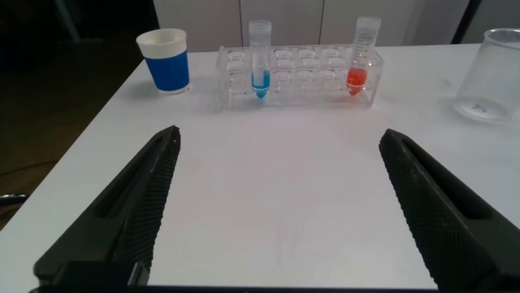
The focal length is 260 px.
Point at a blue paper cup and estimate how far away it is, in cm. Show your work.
Position in the image: (171, 72)
Edges: (161, 29), (164, 93)
Apparent size = sqrt((164 - 161)^2 + (93 - 29)^2) = 64 px
True size ≈ 10.7 cm
Depth = focal length * true size / apparent size = 260 * 10.7 / 64 = 43.5 cm
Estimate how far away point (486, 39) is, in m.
0.345
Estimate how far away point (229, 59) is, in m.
0.407
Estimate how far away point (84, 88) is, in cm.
211.4
